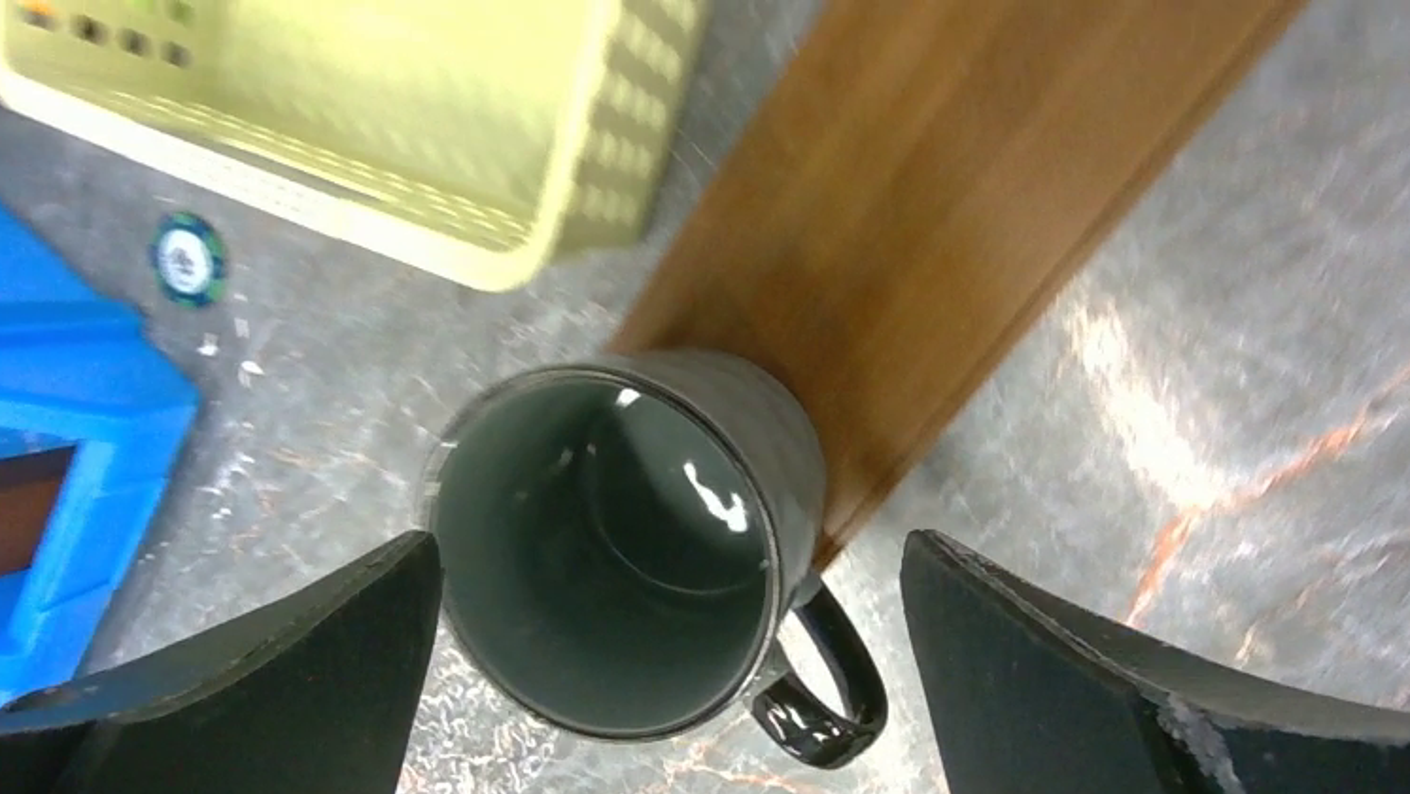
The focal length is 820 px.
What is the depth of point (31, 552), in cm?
36.4
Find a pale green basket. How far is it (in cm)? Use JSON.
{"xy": [439, 127], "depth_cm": 29.7}
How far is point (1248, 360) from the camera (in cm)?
23.3
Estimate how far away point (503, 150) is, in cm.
29.0
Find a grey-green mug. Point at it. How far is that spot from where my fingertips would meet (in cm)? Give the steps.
Where the fingertips would meet: at (669, 548), depth ≈ 15.0 cm
Grey-green mug: at (630, 471), depth ≈ 26.9 cm
Forward = object depth - fingertip depth = 26.9 - 15.0 = 11.9 cm
Right of the fingertips ≈ -1.4 cm
Down from the fingertips ≈ -1.2 cm
Distance = sqrt(forward^2 + right^2 + down^2) = sqrt(11.9^2 + (-1.4)^2 + (-1.2)^2) = 12.0 cm
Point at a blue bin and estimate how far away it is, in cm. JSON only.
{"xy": [17, 358], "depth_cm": 30.2}
